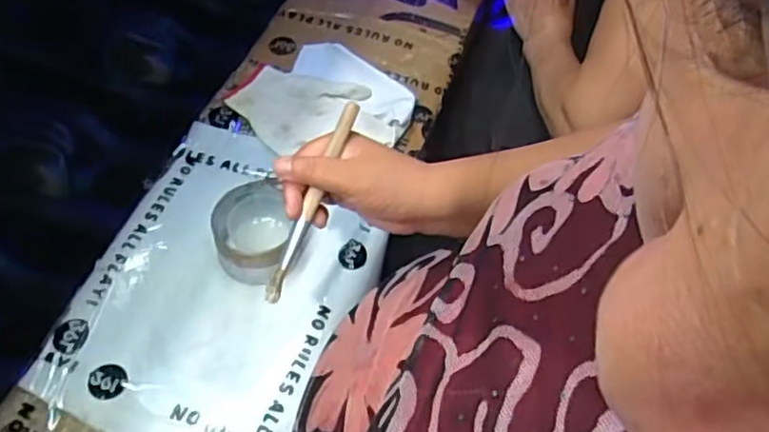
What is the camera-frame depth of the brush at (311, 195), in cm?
47.4
